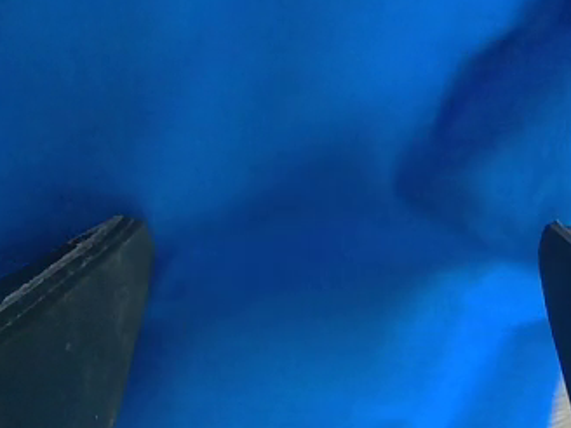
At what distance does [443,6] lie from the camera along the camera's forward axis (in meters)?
0.18

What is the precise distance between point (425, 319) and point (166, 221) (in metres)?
0.08

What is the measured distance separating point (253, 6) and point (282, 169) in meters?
0.04

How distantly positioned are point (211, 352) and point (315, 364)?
1.10 inches

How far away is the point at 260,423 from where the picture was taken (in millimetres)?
166

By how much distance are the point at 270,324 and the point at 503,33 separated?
10.6 cm

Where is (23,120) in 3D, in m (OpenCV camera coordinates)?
(-0.050, -0.018, 0.135)

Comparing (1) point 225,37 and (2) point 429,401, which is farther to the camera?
(2) point 429,401

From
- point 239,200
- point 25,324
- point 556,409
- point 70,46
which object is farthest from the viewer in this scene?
point 556,409

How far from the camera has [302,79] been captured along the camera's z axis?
0.16m

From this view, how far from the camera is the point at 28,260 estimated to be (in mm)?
141

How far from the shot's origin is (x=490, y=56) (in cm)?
19.0

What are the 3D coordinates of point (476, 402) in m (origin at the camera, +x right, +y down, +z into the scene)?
(0.060, 0.059, 0.215)

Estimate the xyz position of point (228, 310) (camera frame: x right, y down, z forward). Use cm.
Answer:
(-1.2, 2.2, 16.0)

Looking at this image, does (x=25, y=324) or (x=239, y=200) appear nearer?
(x=25, y=324)

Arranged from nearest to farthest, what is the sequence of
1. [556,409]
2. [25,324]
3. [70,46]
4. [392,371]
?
1. [25,324]
2. [70,46]
3. [392,371]
4. [556,409]

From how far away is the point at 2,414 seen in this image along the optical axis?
9.3 centimetres

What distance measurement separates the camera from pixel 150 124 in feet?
0.47

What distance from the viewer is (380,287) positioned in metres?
0.18

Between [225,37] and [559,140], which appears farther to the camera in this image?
[559,140]

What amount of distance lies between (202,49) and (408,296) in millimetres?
84

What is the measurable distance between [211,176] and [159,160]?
0.041ft

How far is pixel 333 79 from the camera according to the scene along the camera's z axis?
0.533 feet
